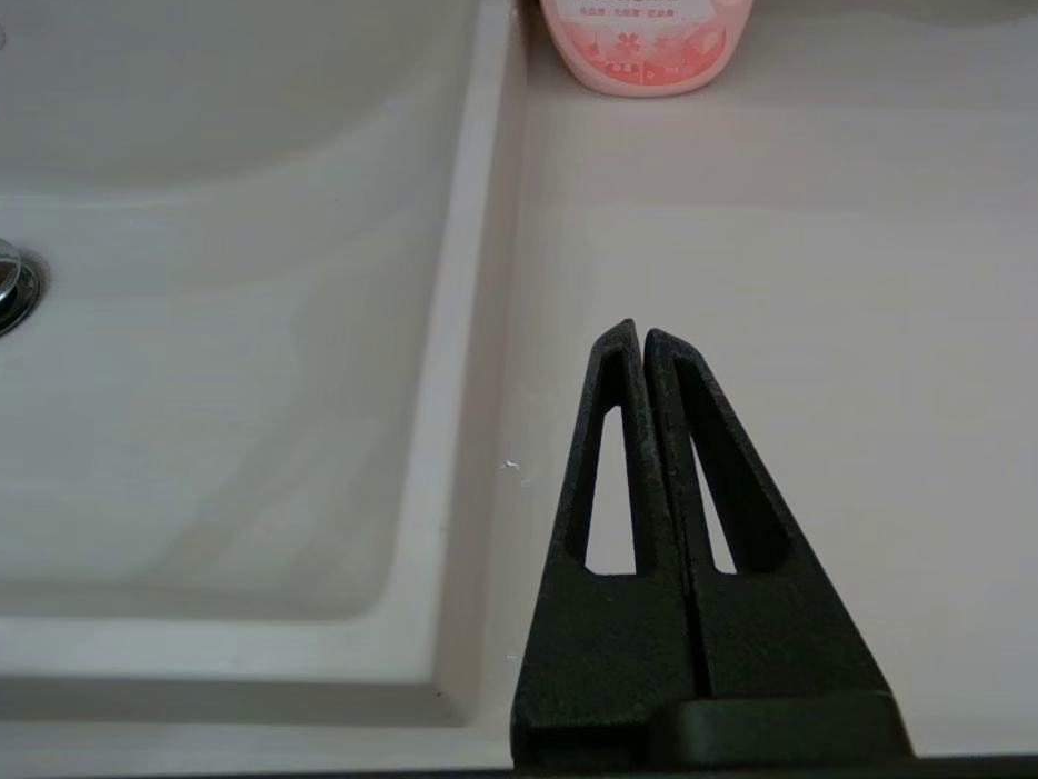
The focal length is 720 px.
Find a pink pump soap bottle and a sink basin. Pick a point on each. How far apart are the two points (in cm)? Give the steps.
Pink pump soap bottle: at (644, 30), depth ≈ 35.2 cm
Sink basin: at (189, 469), depth ≈ 33.0 cm
Offset across the image ≈ 30.2 cm
Depth offset = 35.2 − 33.0 = 2.2 cm
Distance = √(offset across the image² + depth offset²) = √(30.2² + 2.2²) = 30.3 cm
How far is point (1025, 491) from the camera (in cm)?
27.5
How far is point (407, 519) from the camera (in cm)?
21.6
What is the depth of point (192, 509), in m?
0.319
